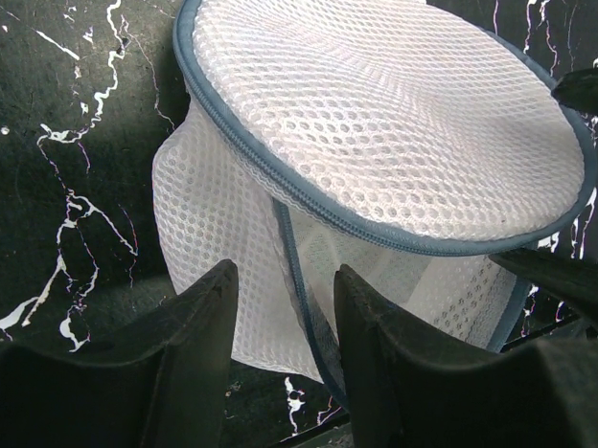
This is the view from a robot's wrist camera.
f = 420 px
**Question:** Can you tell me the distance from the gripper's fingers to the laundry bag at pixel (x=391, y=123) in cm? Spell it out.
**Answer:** Six centimetres.

